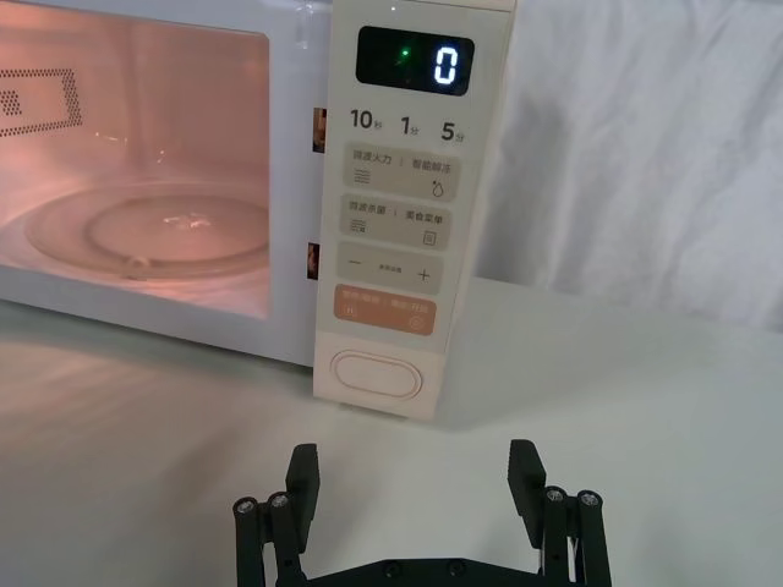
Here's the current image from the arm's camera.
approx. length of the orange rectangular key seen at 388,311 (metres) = 0.060
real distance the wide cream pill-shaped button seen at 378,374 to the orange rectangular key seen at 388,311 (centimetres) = 4.6
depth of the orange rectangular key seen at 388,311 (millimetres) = 278
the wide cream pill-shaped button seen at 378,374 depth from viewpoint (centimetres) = 29.9
